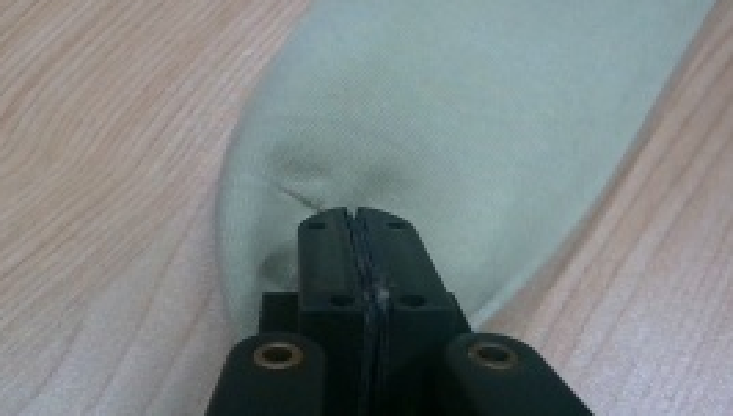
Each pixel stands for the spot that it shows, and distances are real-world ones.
Operator: For the log: distance between pixel (456, 315) and pixel (70, 210)?
Robot: About 3.3 inches
Operator: For the log: distance between pixel (693, 395) and pixel (701, 12)?
Robot: About 3.6 inches
Operator: For the log: distance between pixel (574, 81) and pixel (263, 235)?
Robot: About 2.8 inches
Operator: What's the camera's distance to pixel (693, 395)?
Robot: About 4.3 inches
Operator: distance from camera to pixel (701, 12)?
Robot: About 6.0 inches
Operator: Let me know whether pixel (70, 210) is farther from the camera than 3 inches.
Robot: Yes
Operator: Please identify which of pixel (456, 315) and pixel (574, 81) is nearest the camera.
Robot: Pixel (456, 315)
Operator: Pixel (108, 348) is how far from the camera?
Robot: About 4.1 inches
